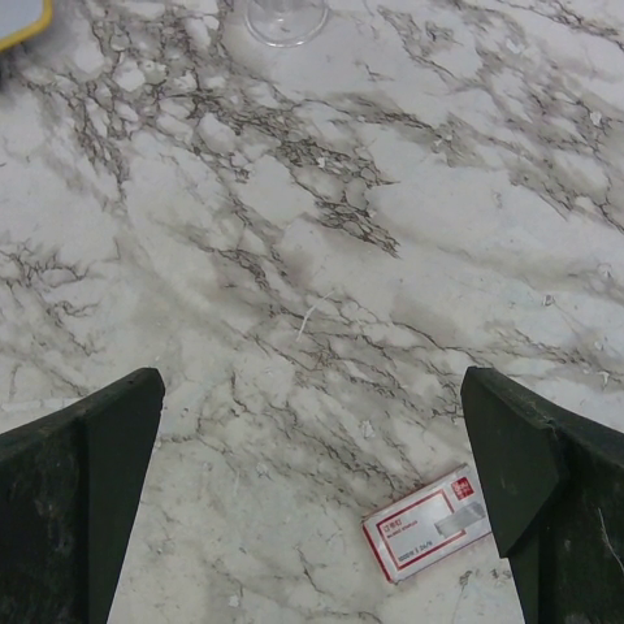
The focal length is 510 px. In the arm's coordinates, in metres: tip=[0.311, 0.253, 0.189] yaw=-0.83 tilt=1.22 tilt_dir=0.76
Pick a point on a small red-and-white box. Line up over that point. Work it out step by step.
Small red-and-white box: pixel (441, 519)
Where the gripper would land: (336, 439)
Gap right in the picture ≈ 0.058 m
Gap up in the picture ≈ -0.046 m
Picture right, in the arm's axes = (cos(yaw), sin(yaw)) = (cos(-0.83), sin(-0.83)) = (0.675, -0.738)
Picture up, in the arm's axes = (-sin(yaw), cos(yaw)) = (0.738, 0.675)
Move = gap right × picture right + gap up × picture up = 0.058 × (0.675, -0.738) + (-0.046) × (0.738, 0.675) = (0.005, -0.074) m
Target = tip + move = (0.311, 0.253) + (0.005, -0.074) = (0.316, 0.179) m
Length of the move = √(0.005² + (-0.074)²) = 0.074 m
Lined up before moving (within 0.02 m)? 0.074 ≥ 0.02, so no
